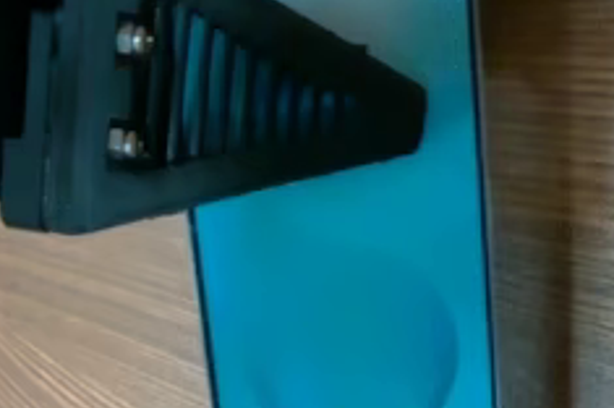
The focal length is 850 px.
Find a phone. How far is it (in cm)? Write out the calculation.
Position in the image: (343, 260)
Edge pixels: (195, 247), (485, 229)
Apparent span = sqrt((485 - 195)^2 + (247 - 229)^2) = 291 px
Real span: about 6.6 cm
Depth = focal length * real span / apparent span = 850 * 6.6 / 291 = 19.3 cm
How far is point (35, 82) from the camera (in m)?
0.163
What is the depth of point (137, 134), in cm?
16.7
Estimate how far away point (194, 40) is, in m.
0.166
